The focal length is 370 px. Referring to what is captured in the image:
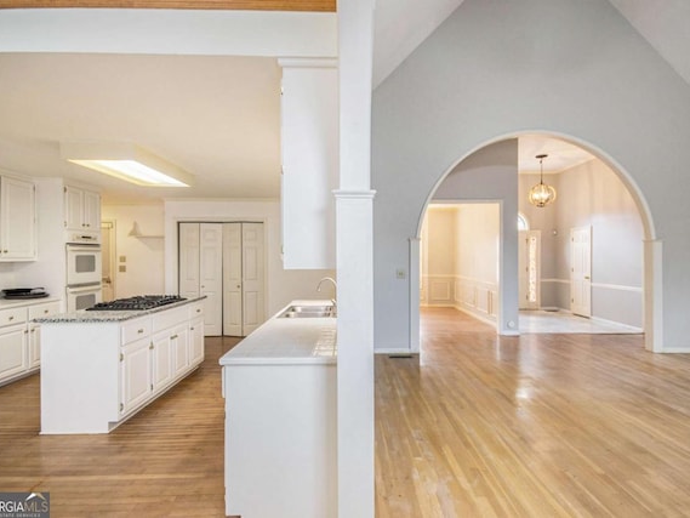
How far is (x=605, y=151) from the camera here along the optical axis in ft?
16.1

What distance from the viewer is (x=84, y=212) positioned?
5222mm

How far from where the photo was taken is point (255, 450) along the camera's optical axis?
187 cm

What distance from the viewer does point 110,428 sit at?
9.89 ft

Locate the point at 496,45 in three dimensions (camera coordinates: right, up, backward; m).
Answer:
(2.01, 2.83, -4.81)

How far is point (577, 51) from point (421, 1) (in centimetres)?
237

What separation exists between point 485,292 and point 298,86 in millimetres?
6587

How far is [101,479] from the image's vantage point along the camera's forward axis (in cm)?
235

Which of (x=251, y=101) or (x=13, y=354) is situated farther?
(x=13, y=354)

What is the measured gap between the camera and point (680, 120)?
4.85 meters

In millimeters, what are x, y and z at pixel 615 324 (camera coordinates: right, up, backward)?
(5199, -1257, -6881)

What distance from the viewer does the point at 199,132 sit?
3064 mm

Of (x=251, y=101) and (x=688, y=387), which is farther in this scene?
(x=688, y=387)

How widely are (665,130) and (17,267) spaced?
872 centimetres

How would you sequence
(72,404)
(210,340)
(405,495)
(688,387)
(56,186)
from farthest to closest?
(210,340) → (56,186) → (688,387) → (72,404) → (405,495)

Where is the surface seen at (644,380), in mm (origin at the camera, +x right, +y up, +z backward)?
(3219, -1302, -3834)

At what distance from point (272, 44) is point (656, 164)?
551cm

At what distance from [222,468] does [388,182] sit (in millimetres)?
3745

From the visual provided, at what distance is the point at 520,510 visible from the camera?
191 centimetres

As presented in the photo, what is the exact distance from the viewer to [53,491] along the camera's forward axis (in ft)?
7.38

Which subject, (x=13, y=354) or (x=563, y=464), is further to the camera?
(x=13, y=354)

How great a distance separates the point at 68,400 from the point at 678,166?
737cm

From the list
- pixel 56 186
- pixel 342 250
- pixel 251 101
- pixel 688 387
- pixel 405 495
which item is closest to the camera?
pixel 342 250
